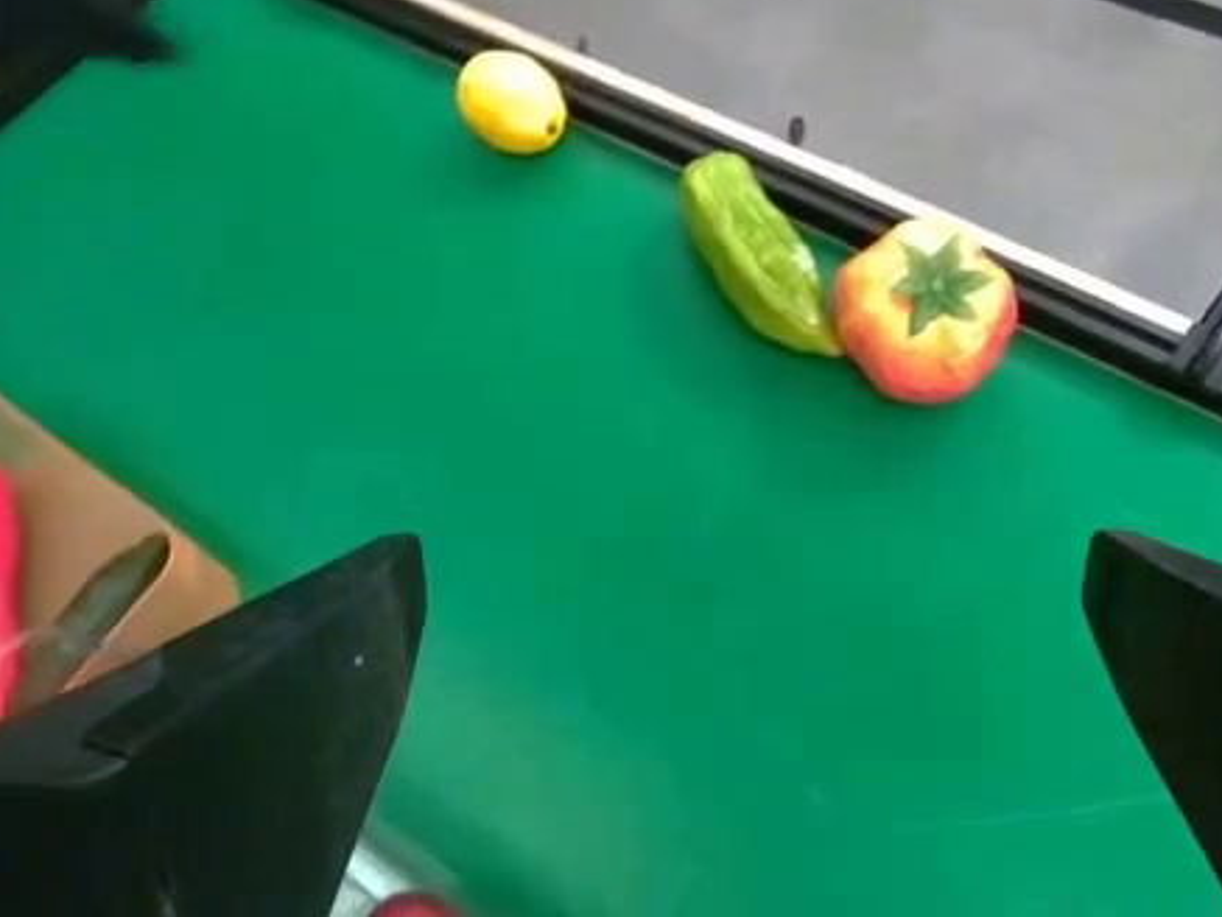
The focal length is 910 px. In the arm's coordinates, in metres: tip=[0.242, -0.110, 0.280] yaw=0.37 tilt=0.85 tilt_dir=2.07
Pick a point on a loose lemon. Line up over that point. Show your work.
Loose lemon: at (513, 102)
Spot straight below the gripper: (815, 793)
Error right in the image ≈ -0.143 m
Error up in the image ≈ 0.347 m
Image right, in the arm's axes = (cos(yaw), sin(yaw)) = (cos(0.37), sin(0.37)) = (0.932, 0.362)
Image up, in the arm's axes = (-sin(yaw), cos(yaw)) = (-0.362, 0.932)
Move = error right * image right + error up * image up = -0.143 * (0.932, 0.362) + 0.347 * (-0.362, 0.932) = (-0.259, 0.272) m
Target = tip + move = (0.242, -0.110) + (-0.259, 0.272) = (-0.017, 0.162) m
Distance to move = sqrt((-0.259)^2 + 0.272^2) = 0.376 m
Lined up already (within 0.02 m)? 0.376 >= 0.02, so no
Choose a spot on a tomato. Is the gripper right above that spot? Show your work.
Tomato: at (921, 308)
Spot straight below the gripper: (815, 793)
Error right in the image ≈ 0.057 m
Error up in the image ≈ 0.188 m
Image right, in the arm's axes = (cos(yaw), sin(yaw)) = (cos(0.37), sin(0.37)) = (0.932, 0.362)
Image up, in the arm's axes = (-sin(yaw), cos(yaw)) = (-0.362, 0.932)
Move = error right * image right + error up * image up = 0.057 * (0.932, 0.362) + 0.188 * (-0.362, 0.932) = (-0.015, 0.196) m
Target = tip + move = (0.242, -0.110) + (-0.015, 0.196) = (0.227, 0.086) m
Distance to move = sqrt((-0.015)^2 + 0.196^2) = 0.197 m
Lined up (within 0.02 m)? 0.197 >= 0.02, so no
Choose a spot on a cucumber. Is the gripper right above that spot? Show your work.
Cucumber: at (756, 250)
Spot straight below the gripper: (815, 793)
Error right in the image ≈ -0.014 m
Error up in the image ≈ 0.238 m
Image right, in the arm's axes = (cos(yaw), sin(yaw)) = (cos(0.37), sin(0.37)) = (0.932, 0.362)
Image up, in the arm's axes = (-sin(yaw), cos(yaw)) = (-0.362, 0.932)
Move = error right * image right + error up * image up = -0.014 * (0.932, 0.362) + 0.238 * (-0.362, 0.932) = (-0.099, 0.217) m
Target = tip + move = (0.242, -0.110) + (-0.099, 0.217) = (0.143, 0.107) m
Distance to move = sqrt((-0.099)^2 + 0.217^2) = 0.239 m
Lined up (within 0.02 m)? 0.239 >= 0.02, so no
